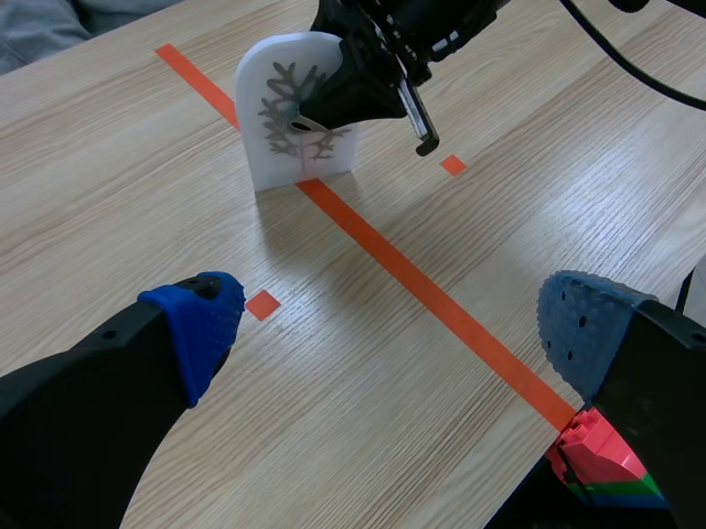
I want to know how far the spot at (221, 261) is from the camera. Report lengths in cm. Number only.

34.6

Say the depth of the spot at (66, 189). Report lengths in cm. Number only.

37.6

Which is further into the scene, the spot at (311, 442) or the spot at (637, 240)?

spot at (637, 240)

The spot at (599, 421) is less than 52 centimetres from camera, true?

yes

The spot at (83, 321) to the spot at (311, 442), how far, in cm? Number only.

19.2

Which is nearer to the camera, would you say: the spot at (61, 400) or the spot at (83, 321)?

spot at (61, 400)

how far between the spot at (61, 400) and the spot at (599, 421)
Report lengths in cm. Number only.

28.9

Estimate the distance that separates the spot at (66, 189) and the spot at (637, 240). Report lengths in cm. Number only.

49.6

